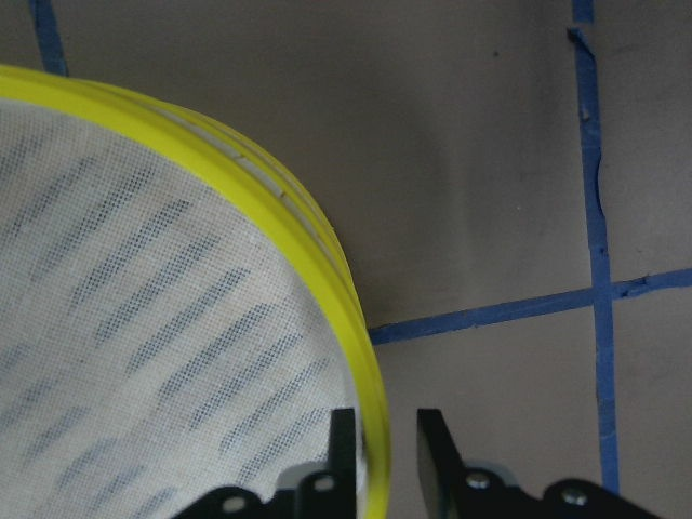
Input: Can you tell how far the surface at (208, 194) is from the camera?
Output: roughly 14.5 cm
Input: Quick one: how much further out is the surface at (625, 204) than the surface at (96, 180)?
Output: roughly 11.4 cm
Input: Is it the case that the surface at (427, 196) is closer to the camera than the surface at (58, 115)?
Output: no
